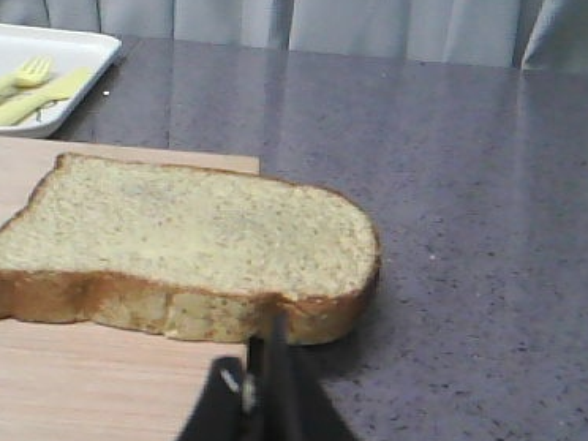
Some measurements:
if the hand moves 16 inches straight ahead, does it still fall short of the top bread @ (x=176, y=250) no
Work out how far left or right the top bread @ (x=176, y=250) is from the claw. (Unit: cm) Lining my fingers up with the top bread @ (x=176, y=250) takes a sideways move of 3.0 centimetres left.
